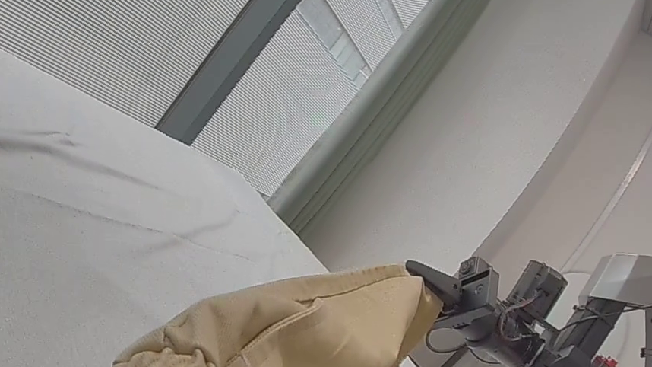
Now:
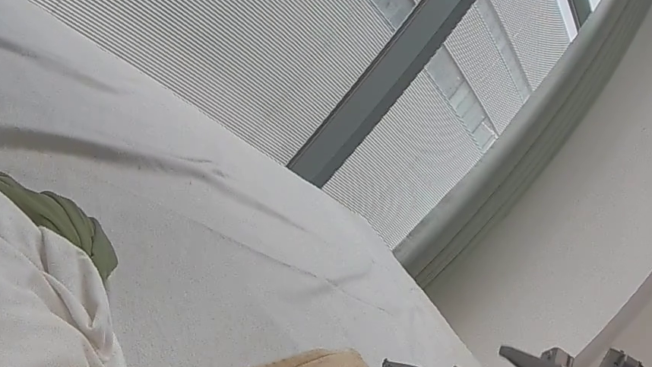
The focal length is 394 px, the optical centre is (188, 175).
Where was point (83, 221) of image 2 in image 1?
out of view
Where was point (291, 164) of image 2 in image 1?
[164, 114]
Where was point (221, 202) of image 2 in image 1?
[65, 172]
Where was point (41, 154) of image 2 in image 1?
out of view
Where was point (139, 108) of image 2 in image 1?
out of view
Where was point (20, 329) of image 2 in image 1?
out of view
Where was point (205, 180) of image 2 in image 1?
[50, 152]
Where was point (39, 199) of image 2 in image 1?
out of view
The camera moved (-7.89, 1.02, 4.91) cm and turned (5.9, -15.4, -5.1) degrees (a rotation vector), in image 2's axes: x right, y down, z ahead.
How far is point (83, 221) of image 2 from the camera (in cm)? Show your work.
Same point in image 1: out of view, so can't triangulate
Estimated depth ≈ 28.4 cm
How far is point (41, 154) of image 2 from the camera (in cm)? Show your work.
Same point in image 1: out of view, so can't triangulate
Estimated depth ≈ 37.8 cm
